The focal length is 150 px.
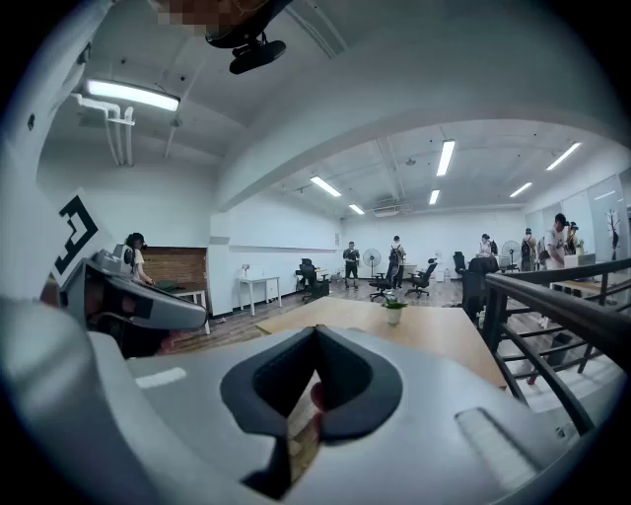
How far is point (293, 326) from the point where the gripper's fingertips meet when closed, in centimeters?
84.2

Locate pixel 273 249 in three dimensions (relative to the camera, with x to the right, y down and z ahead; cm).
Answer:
(-113.3, -8.9, 392.2)

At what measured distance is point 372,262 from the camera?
5.98 meters

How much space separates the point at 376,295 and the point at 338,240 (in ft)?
11.53

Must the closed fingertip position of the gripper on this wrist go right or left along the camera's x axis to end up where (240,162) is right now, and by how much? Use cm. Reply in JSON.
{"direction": "left", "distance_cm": 116.8}

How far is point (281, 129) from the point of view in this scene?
1415 millimetres

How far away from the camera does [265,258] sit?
3.71 metres

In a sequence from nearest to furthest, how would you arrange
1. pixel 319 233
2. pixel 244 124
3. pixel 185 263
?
pixel 244 124
pixel 185 263
pixel 319 233

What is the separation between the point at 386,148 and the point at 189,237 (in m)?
4.33

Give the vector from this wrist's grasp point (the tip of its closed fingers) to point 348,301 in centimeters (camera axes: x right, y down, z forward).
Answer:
(29.9, 38.4, 117.5)

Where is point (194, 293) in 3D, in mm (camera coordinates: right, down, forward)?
(-1752, 595, 1777)

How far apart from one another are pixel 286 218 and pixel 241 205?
1.40 meters

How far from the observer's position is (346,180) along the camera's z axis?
4.09 m

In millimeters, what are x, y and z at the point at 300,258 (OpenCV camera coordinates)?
(-497, 209, 4726)

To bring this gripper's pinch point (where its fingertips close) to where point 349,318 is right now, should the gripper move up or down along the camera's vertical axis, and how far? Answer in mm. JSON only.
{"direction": "down", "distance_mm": 379}

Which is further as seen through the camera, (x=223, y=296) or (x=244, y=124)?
(x=223, y=296)

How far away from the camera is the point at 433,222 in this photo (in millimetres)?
4787

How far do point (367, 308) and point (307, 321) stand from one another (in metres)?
0.48

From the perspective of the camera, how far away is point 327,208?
18.741 feet

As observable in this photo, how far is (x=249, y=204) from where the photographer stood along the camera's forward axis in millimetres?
3289

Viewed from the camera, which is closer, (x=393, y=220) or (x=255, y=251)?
(x=255, y=251)

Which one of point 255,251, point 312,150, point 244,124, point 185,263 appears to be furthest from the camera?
point 255,251

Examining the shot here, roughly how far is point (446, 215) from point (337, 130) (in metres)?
5.89

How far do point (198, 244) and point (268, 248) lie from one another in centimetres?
170.6

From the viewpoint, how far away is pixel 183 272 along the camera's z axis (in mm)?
2211

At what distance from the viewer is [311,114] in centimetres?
116.6

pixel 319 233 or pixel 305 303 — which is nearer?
pixel 305 303
